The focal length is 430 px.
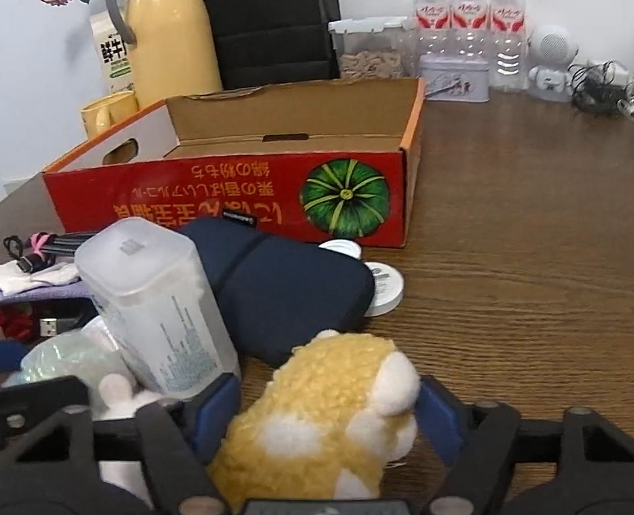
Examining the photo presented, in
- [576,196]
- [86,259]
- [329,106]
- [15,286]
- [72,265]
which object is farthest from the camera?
[329,106]

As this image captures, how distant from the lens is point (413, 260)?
274mm

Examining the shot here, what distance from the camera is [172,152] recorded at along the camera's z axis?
0.523m

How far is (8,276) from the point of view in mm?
237

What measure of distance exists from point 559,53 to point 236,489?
0.723 metres

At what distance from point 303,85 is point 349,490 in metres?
0.435

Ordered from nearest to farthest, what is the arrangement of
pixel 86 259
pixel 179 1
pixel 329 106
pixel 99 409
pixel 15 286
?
1. pixel 99 409
2. pixel 86 259
3. pixel 15 286
4. pixel 329 106
5. pixel 179 1

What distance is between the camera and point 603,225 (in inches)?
11.15

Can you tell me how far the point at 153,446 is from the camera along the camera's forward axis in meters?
0.072

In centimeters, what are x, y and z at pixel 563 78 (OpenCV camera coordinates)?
(40.9, -30.8, 58.1)

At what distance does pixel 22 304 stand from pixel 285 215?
0.191 meters

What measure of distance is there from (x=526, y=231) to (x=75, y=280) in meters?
0.320

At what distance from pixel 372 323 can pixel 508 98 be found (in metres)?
0.537

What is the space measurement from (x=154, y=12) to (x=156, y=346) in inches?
21.95

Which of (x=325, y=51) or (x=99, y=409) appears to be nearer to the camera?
(x=99, y=409)

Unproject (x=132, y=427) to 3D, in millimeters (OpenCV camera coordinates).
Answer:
(-44, 39, 87)

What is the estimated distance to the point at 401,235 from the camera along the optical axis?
0.278m

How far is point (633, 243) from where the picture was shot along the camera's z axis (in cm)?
26.1

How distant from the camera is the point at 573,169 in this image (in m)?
0.370

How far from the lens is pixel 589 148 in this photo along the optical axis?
1.372 feet

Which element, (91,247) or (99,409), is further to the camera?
(91,247)

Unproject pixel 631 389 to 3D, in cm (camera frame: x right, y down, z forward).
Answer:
(15.9, 6.4, 16.4)
